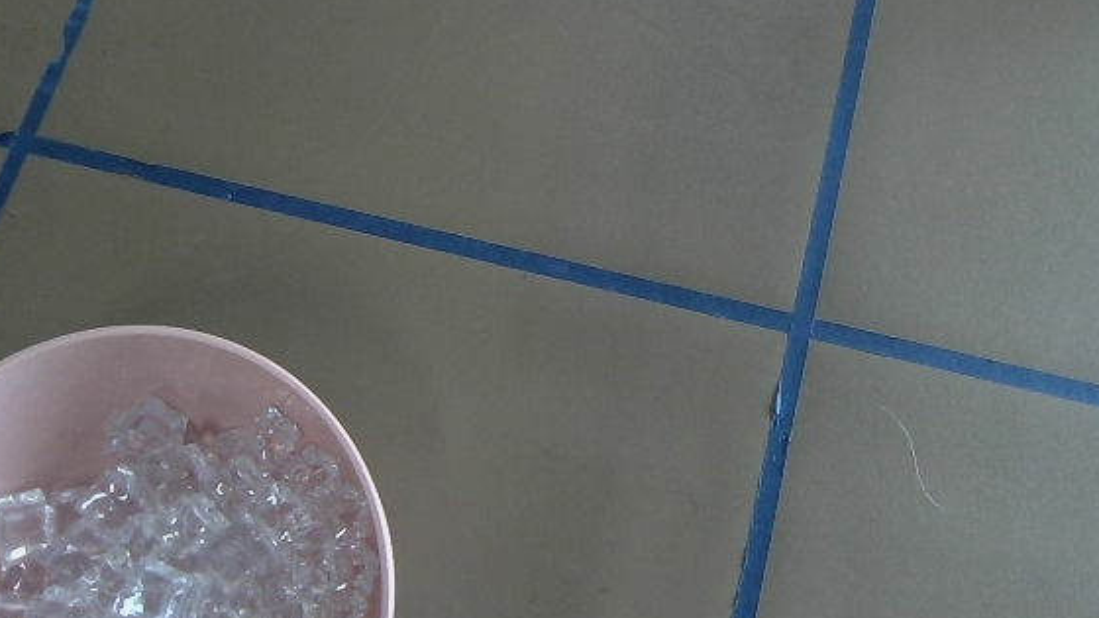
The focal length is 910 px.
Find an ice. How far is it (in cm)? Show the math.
Location: (20, 516)
Endpoints: (15, 492), (27, 556)
Size in pixels = sqrt((27 - 15)^2 + (556 - 492)^2) = 65 px
Actual size: about 2.6 cm
Distance from the camera = focal length * actual size / size in pixels = 910 * 2.6 / 65 = 36.4 cm
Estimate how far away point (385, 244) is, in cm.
44.5
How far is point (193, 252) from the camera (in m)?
0.445
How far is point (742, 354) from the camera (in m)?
0.429
